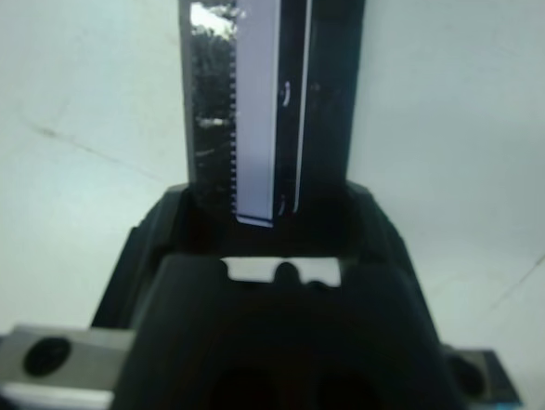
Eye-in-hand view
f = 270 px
How far away from the viewer does the lid at (264,98) sit?
A: 85 mm B: 166 mm C: 324 mm D: 43 mm
A
Check whether the distance from the camera to the spot at (541,376) is below 140 mm.
A: No B: Yes
A
Determine the distance from the spot at (140,55) to the lid at (264,98).
A: 47 mm B: 31 mm
A
Which has the larger distance to the camera, the spot at (34,26) or the spot at (507,107)?
A: the spot at (34,26) B: the spot at (507,107)
B
How far does the spot at (420,131) lie from the point of view of this shot?
A: 114 mm B: 63 mm
A
